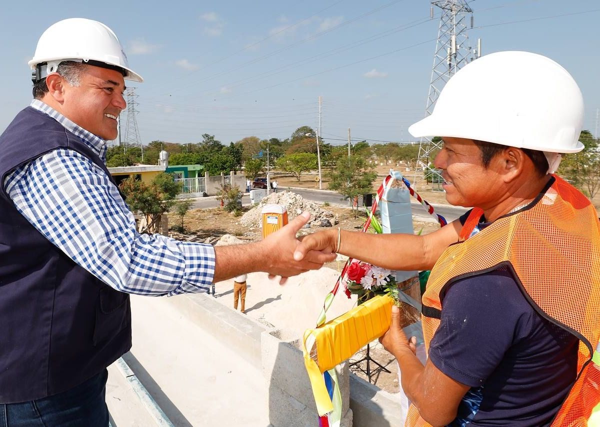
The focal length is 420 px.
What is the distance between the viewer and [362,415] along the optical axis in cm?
305

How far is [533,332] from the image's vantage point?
123cm

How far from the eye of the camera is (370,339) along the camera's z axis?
2.16 m

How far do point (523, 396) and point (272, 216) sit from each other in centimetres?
808

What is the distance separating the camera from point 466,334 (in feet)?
4.07

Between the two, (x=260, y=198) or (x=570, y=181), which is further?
(x=260, y=198)

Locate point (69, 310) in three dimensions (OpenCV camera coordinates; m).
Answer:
(-0.98, 0.41, 1.77)

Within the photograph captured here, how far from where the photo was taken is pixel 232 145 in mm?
56375

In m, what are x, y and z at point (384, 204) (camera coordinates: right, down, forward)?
(0.51, -0.05, 2.52)

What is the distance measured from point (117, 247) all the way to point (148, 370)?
3748mm

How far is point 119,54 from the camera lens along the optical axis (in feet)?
7.12

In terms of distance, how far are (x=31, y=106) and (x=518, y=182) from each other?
2.11 m

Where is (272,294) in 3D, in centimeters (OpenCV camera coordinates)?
(-80, 236, 1229)

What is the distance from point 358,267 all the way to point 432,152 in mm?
35528

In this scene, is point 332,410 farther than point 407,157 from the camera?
No

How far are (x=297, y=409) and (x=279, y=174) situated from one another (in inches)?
2354

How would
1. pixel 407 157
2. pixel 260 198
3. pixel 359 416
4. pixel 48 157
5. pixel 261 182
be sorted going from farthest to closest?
pixel 407 157 > pixel 261 182 > pixel 260 198 > pixel 359 416 > pixel 48 157

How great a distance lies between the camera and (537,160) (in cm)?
145

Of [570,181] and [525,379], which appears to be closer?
[525,379]

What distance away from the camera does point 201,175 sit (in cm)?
4266

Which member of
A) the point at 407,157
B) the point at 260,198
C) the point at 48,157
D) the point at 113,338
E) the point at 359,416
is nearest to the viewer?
the point at 48,157

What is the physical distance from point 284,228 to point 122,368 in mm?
2611

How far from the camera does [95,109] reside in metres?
2.06
